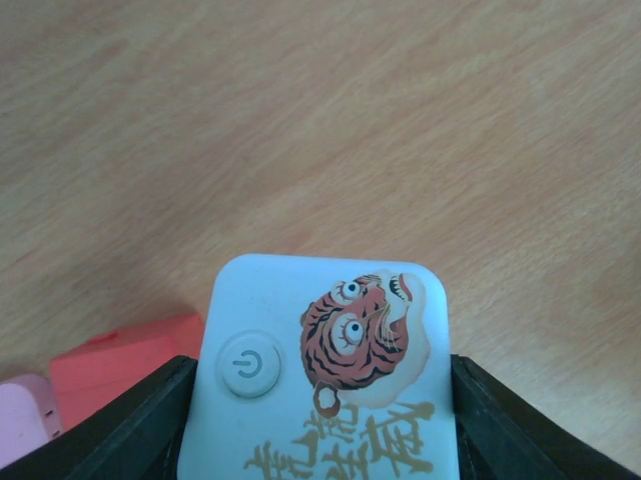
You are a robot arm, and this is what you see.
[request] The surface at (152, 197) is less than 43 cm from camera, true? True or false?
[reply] true
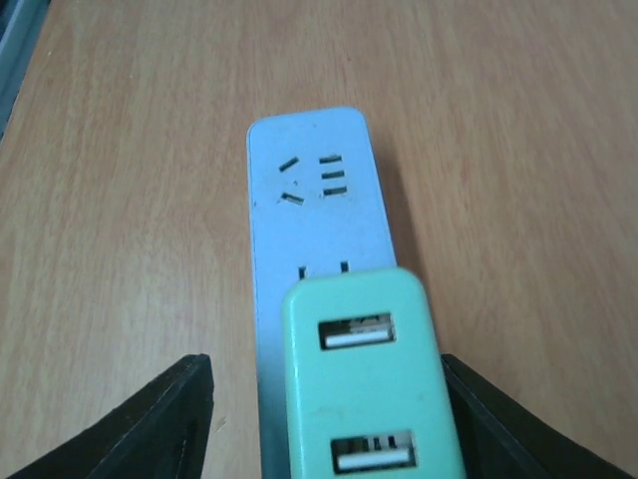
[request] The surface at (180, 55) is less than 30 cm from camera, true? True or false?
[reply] true
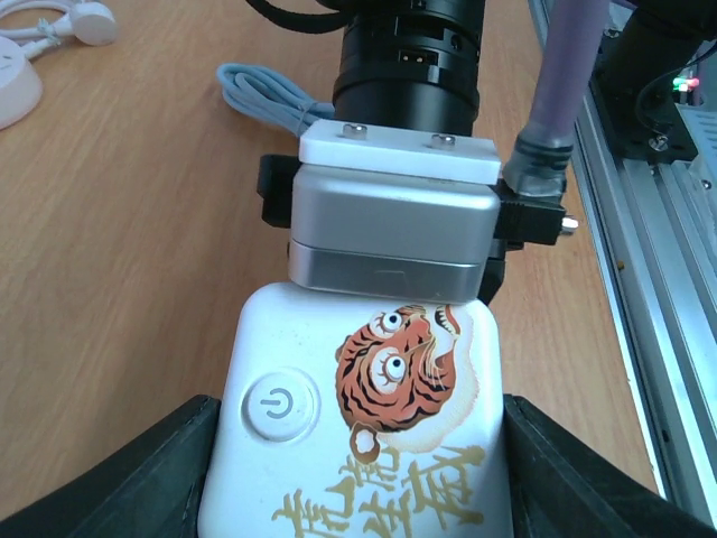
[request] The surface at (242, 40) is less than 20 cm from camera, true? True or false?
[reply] false
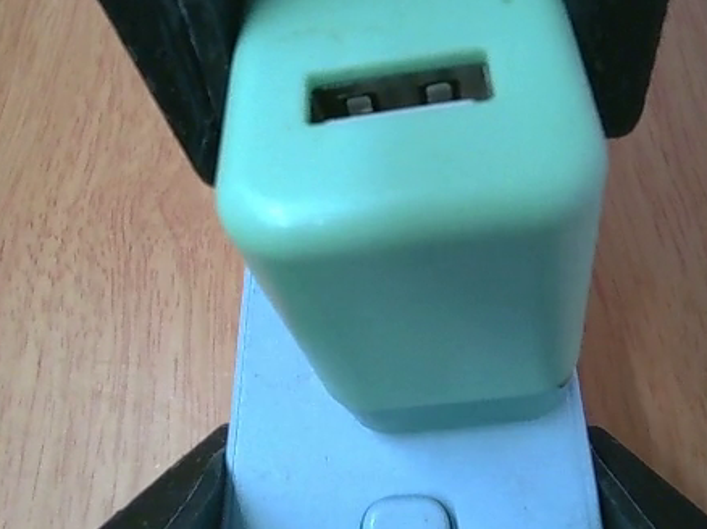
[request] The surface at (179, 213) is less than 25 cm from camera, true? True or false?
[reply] true
